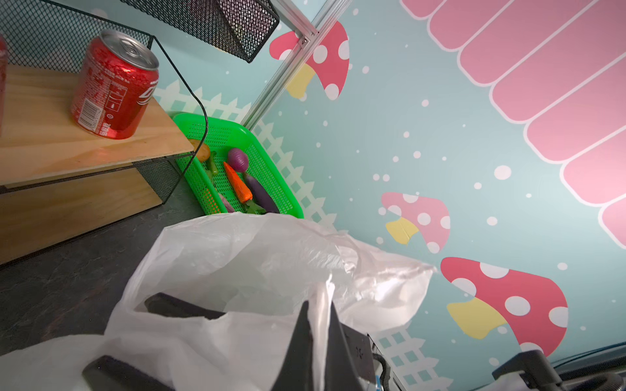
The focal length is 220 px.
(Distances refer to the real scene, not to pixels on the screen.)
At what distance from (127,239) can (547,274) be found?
0.872 meters

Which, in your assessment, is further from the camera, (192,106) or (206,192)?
(192,106)

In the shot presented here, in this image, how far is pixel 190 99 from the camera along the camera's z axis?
57.0 cm

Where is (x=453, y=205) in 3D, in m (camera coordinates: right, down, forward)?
(0.344, 0.039, 0.553)

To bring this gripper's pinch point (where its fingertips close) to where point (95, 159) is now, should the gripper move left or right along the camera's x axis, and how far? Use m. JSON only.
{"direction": "left", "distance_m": 0.273}

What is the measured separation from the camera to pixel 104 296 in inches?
12.87

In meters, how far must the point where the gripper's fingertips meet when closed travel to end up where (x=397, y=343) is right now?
0.737

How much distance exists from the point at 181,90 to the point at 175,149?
247 millimetres

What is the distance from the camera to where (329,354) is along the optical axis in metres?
0.064

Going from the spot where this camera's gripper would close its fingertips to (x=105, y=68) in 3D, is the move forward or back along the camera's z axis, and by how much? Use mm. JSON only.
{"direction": "forward", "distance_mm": 141}

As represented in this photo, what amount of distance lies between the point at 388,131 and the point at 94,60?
1.855 feet

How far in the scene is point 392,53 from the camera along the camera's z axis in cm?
56.9

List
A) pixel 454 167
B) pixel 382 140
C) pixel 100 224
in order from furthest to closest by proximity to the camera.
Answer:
pixel 382 140
pixel 454 167
pixel 100 224

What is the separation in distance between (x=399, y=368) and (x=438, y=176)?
565 millimetres

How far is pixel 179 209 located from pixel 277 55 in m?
0.473

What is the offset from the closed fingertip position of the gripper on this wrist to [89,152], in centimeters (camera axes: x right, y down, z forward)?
(-28.1, -9.3, 17.5)

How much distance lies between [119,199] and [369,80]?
623 millimetres

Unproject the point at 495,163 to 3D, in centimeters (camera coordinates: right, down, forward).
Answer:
(41.4, -5.5, 50.6)

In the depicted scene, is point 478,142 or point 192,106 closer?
point 478,142

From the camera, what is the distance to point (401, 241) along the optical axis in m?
0.620

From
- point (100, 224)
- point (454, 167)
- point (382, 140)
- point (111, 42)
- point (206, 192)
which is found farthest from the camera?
point (382, 140)

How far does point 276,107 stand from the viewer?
0.738 metres

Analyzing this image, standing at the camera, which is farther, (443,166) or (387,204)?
(387,204)

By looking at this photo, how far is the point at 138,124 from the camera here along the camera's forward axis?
0.308m

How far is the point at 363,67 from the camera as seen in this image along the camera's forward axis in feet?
1.978

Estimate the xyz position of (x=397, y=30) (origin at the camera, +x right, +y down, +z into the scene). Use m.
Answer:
(0.205, -0.377, 0.557)

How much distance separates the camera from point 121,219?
15.61 inches
